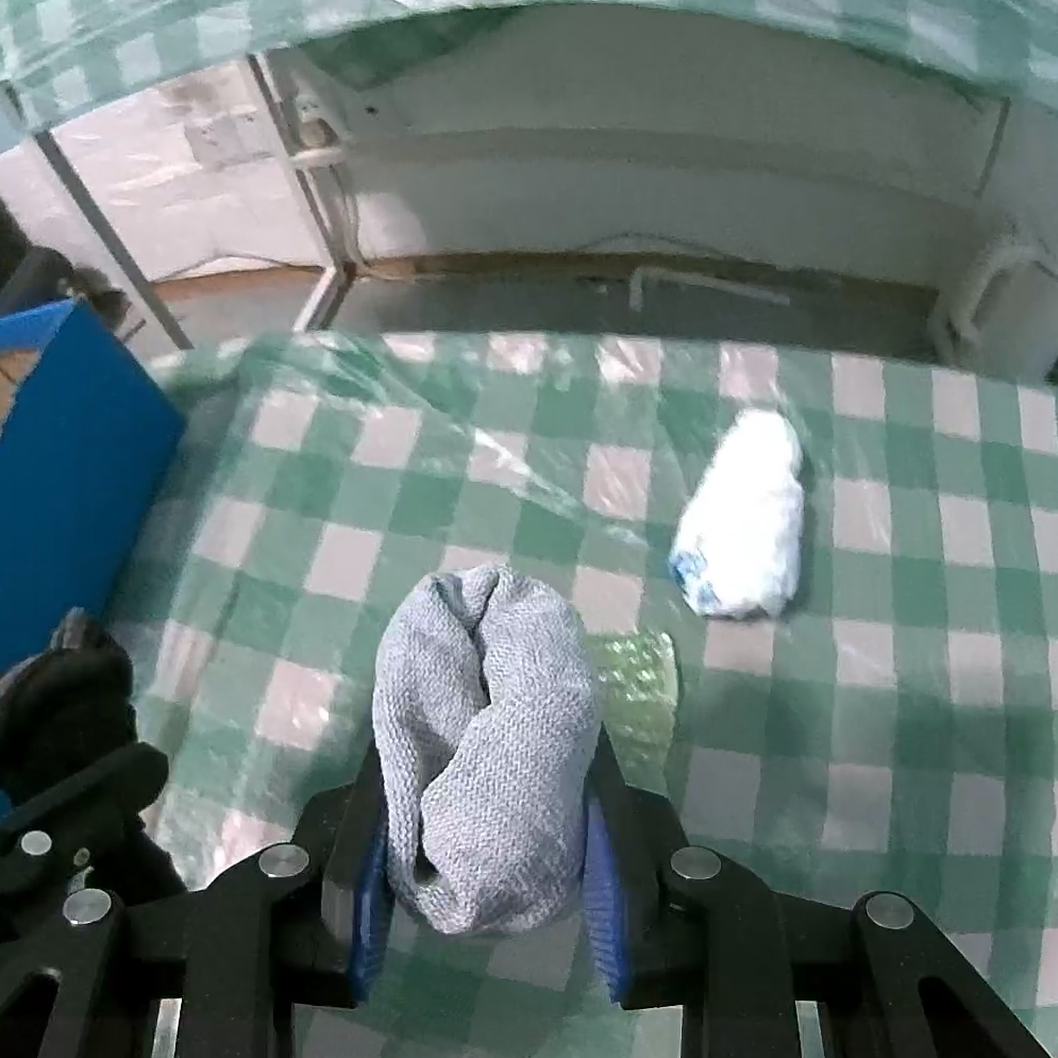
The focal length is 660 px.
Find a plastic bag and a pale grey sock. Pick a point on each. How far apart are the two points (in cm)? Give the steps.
Plastic bag: at (737, 536), depth: about 23.7 cm
Pale grey sock: at (483, 671), depth: about 10.6 cm
Gap in the image plane: about 10.0 cm
Depth gap = 23.7 - 10.6 = 13.1 cm
Total distance = sqrt(gap in the image plane^2 + depth gap^2) = sqrt(10.0^2 + 13.1^2) = 16.5 cm
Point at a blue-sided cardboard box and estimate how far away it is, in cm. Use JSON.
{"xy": [76, 431], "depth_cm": 26.6}
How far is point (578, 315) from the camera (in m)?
0.828
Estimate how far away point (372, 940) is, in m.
0.071
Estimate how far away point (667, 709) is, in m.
0.248
